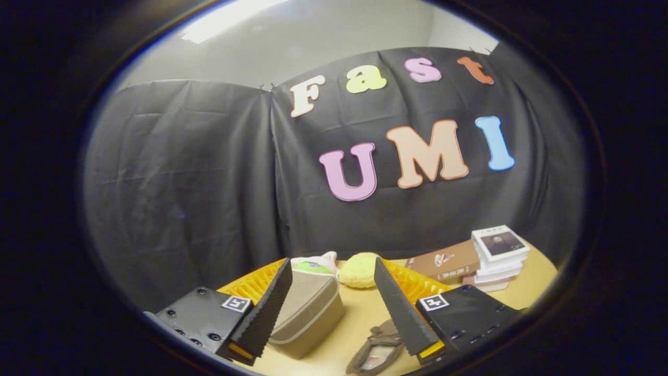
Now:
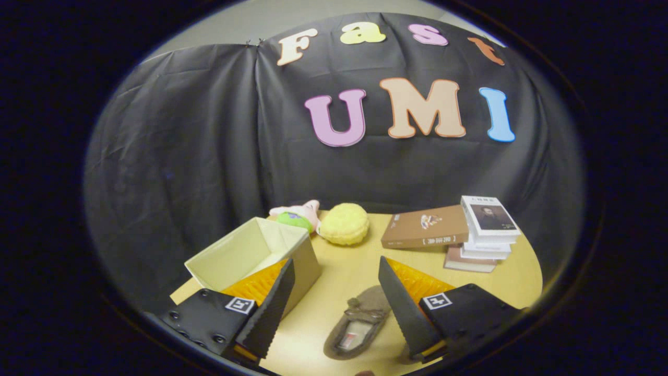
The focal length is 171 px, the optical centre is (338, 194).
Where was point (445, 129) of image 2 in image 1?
[449, 171]
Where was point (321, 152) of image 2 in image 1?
[337, 207]
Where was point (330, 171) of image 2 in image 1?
[346, 222]
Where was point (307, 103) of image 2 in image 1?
[321, 158]
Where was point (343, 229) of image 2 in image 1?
[362, 274]
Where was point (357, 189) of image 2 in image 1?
[373, 241]
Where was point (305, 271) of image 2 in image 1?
[328, 312]
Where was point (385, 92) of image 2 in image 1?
[392, 143]
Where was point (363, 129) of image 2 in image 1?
[375, 183]
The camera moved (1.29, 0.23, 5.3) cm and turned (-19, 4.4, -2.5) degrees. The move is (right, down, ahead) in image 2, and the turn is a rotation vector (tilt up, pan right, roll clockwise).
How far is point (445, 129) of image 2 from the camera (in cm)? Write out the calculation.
In image 1: (449, 171)
Lens distortion: too large to triangulate
Estimated depth ≈ 58.1 cm
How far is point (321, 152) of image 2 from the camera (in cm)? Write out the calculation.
In image 1: (337, 207)
Lens distortion: too large to triangulate
Estimated depth ≈ 84.6 cm
